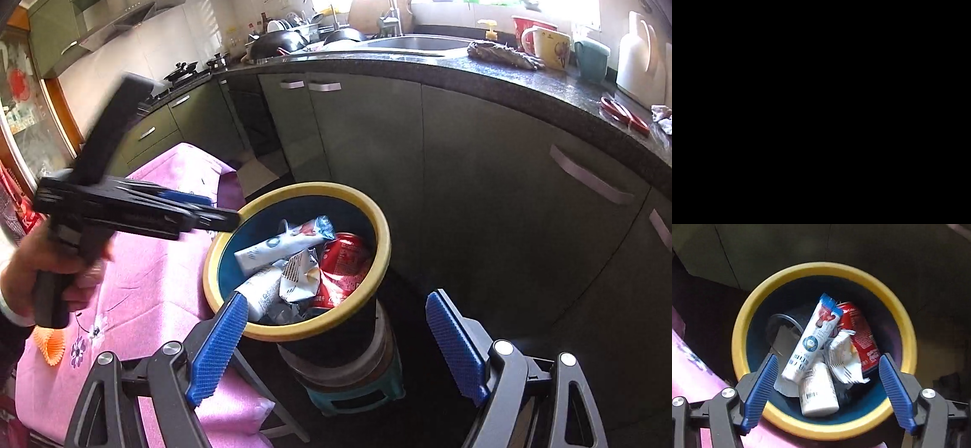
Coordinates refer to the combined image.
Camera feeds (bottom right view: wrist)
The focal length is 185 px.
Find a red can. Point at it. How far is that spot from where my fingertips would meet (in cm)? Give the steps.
Where the fingertips would meet: at (827, 358), depth ≈ 13.1 cm
Red can: at (860, 330), depth ≈ 27.8 cm
Ahead = object depth − fingertip depth = 27.8 − 13.1 = 14.7 cm
Right of the fingertips ≈ 4.9 cm
Down from the fingertips ≈ -0.5 cm
Straight-line distance = √(ahead² + right² + down²) = √(14.7² + 4.9² + (-0.5)²) = 15.5 cm
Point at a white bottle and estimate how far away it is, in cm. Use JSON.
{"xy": [818, 393], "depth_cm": 20.6}
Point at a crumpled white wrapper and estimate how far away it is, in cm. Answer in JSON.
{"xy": [845, 354], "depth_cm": 24.4}
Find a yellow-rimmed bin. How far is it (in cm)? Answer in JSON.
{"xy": [824, 269], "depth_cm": 26.4}
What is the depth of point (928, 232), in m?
0.384
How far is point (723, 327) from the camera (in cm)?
80.8
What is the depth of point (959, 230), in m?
0.328
